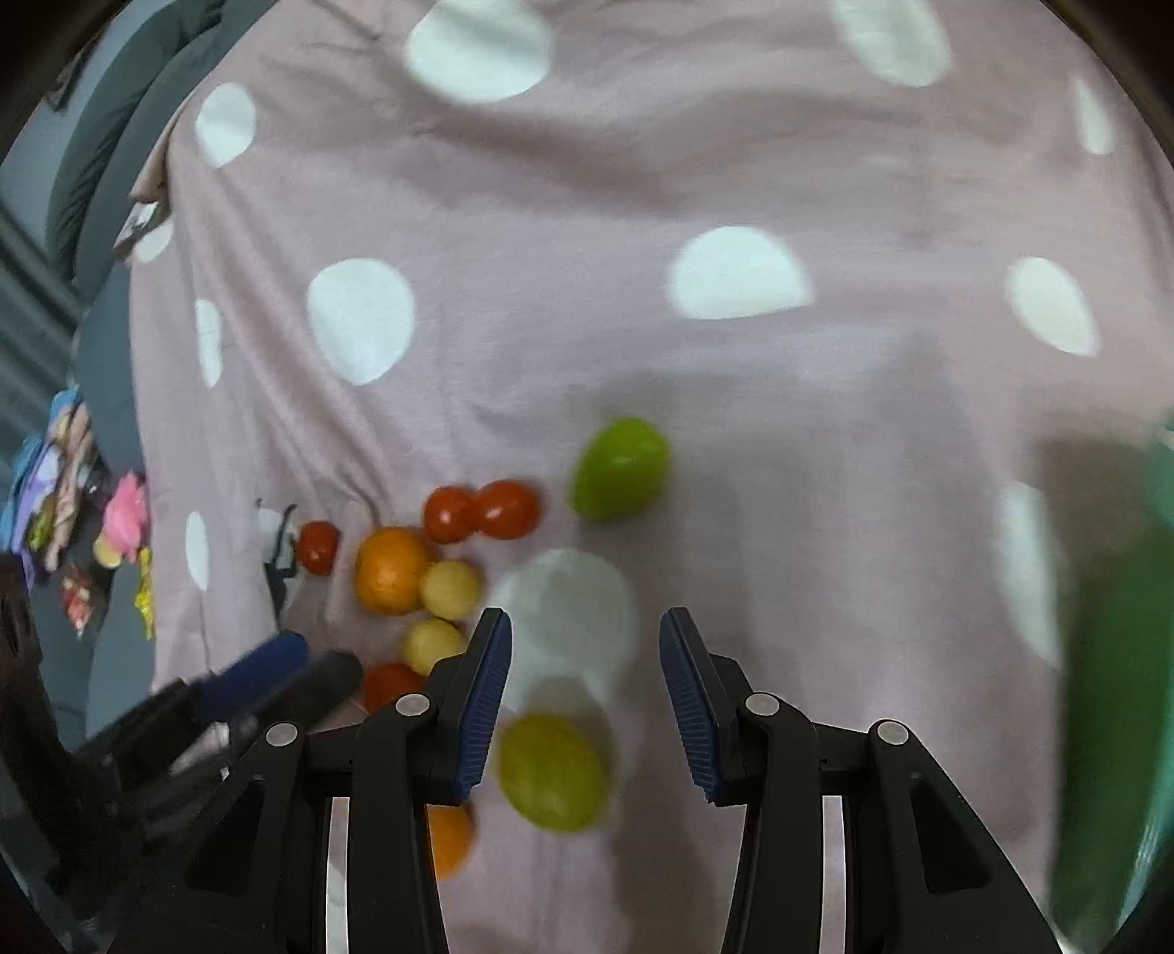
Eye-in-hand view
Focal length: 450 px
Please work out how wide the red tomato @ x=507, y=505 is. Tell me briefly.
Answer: Something like 0.029m.
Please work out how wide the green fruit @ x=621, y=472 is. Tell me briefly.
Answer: Something like 0.033m.
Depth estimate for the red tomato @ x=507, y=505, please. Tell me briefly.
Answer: Somewhere near 0.193m.
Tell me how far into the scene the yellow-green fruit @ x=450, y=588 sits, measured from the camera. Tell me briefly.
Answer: 0.181m from the camera.
